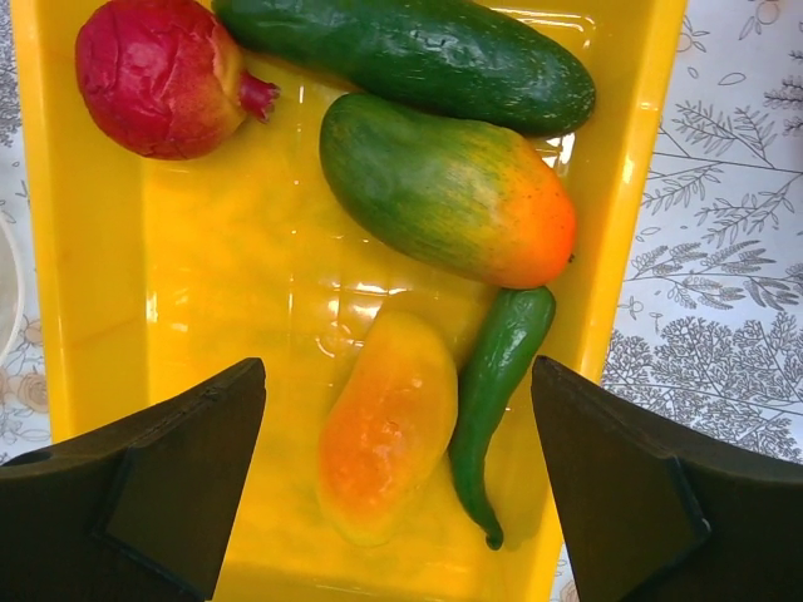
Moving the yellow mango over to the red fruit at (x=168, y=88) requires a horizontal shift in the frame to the left.
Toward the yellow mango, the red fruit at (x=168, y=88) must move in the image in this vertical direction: down.
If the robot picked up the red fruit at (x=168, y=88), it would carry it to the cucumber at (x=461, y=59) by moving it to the right in the frame.
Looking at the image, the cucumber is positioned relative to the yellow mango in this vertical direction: up.
